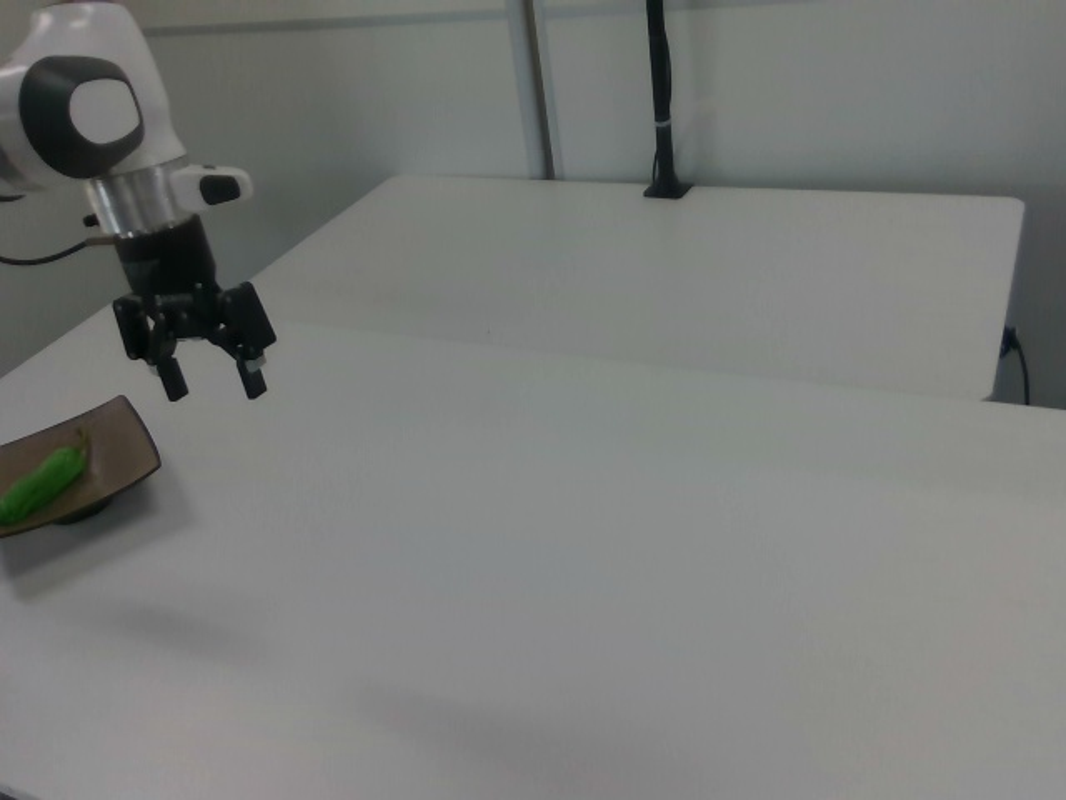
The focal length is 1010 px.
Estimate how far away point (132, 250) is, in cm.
85.4
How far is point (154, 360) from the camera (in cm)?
93.8
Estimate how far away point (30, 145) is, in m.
0.718
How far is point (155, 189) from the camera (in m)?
0.832
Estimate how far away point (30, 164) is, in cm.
73.0
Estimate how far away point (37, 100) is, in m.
0.714
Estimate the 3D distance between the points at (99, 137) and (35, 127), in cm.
4.4
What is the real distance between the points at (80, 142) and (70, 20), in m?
0.111
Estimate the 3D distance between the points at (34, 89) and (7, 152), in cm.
5.0
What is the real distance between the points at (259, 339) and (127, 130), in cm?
20.6
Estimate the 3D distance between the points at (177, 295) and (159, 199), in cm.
9.4
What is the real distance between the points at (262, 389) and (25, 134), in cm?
29.5
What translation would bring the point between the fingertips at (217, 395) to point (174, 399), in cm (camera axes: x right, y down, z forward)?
-4.4, 0.3, 0.9
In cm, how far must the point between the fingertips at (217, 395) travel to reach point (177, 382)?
4.6
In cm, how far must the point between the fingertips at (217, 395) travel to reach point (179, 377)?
4.7
